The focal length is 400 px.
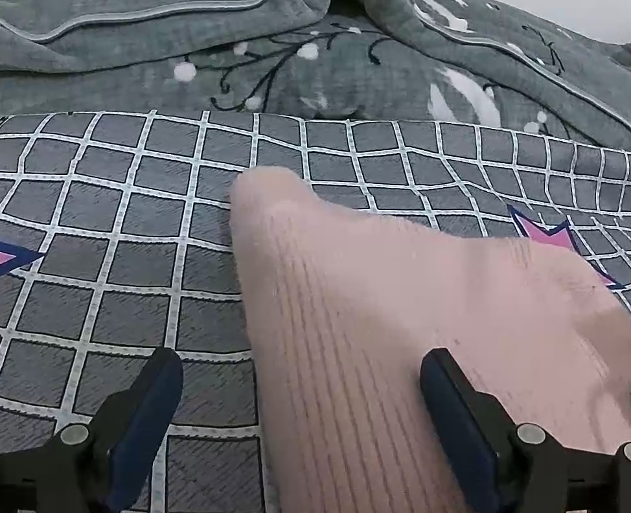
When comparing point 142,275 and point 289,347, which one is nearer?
point 289,347

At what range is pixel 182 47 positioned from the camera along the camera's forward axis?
0.995 feet

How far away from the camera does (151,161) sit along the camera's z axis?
0.851 ft

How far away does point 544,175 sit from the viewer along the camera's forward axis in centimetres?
36.1

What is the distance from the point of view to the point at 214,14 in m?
0.303

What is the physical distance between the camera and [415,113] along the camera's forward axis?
0.349 meters

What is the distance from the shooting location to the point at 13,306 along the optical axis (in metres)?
0.162

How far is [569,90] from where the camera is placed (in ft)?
1.211

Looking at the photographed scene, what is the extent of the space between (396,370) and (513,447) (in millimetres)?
51

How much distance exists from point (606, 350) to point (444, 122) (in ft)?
0.893

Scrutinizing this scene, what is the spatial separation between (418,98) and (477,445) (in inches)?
13.16

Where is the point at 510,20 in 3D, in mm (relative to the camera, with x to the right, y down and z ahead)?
(278, -329, 440)

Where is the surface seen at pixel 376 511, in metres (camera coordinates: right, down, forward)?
(0.016, 0.065, 0.086)

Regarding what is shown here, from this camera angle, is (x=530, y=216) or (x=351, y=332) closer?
(x=351, y=332)

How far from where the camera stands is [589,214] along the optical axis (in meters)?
0.353

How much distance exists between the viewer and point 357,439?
0.101 metres

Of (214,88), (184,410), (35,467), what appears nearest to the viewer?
(35,467)

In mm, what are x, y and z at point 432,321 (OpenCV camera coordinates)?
(43, 24, 142)

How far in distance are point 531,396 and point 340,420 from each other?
0.234ft

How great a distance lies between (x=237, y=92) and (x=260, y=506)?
0.317 meters

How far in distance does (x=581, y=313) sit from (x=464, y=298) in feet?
0.228

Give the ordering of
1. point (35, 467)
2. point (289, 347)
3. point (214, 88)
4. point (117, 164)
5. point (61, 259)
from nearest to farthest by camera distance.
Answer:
point (35, 467)
point (289, 347)
point (61, 259)
point (117, 164)
point (214, 88)

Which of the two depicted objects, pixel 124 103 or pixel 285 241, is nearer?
pixel 285 241
